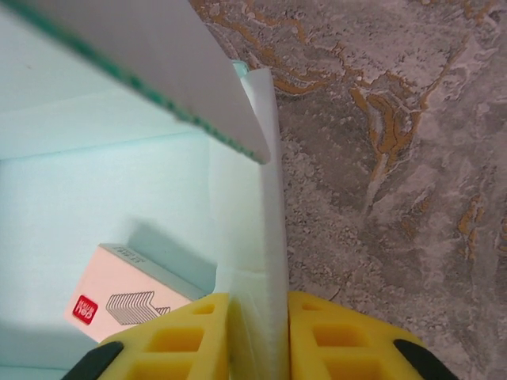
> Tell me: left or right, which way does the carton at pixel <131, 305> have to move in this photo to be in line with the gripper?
right
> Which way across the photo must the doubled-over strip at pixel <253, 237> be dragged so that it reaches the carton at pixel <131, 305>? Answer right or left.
left
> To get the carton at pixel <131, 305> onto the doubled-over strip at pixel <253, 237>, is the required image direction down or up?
up
